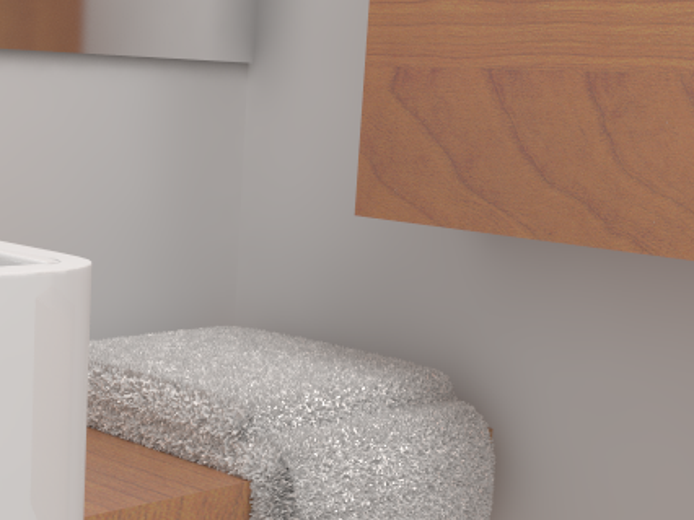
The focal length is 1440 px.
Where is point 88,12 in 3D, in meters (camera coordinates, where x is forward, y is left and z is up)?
(1.41, 0.25, 0.24)

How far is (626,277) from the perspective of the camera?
1.30m

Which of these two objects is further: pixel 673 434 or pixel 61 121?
pixel 61 121

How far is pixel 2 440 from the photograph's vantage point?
73 centimetres

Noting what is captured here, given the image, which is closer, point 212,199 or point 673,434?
point 673,434

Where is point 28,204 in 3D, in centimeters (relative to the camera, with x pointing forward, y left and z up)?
(139, 31, 5)

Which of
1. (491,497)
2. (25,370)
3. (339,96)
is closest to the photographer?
(25,370)

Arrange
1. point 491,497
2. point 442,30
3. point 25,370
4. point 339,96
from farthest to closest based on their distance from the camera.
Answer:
point 339,96 → point 491,497 → point 442,30 → point 25,370

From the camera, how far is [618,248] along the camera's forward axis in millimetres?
1116

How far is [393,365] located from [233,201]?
1.09 feet

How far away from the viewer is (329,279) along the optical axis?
60.2 inches

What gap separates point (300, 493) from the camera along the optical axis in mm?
1145

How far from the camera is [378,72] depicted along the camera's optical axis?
1.26 meters

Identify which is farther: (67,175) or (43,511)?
(67,175)

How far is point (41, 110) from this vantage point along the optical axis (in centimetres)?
139

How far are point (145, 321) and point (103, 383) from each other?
0.83ft

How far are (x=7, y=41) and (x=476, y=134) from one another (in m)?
0.46

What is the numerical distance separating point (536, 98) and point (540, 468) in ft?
1.26

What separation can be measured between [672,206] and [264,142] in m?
0.60

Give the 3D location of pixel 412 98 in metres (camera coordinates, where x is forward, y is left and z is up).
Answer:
(1.24, -0.05, 0.13)

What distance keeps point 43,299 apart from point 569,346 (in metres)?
0.70

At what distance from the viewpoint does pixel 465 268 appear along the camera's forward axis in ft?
4.64

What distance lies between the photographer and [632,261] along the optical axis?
129cm
